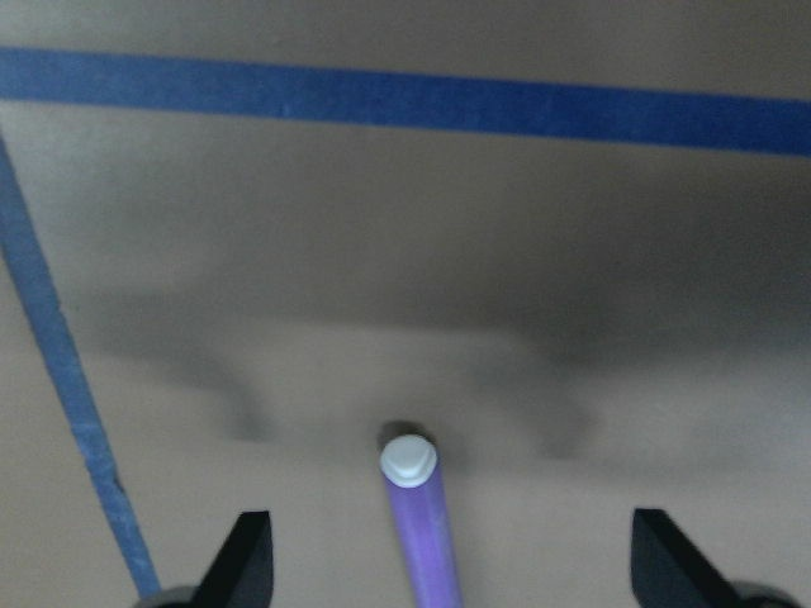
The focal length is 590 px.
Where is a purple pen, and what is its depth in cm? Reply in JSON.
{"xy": [420, 527], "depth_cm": 17.0}
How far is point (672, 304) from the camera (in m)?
0.132
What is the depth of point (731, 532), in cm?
17.7
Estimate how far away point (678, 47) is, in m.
0.102
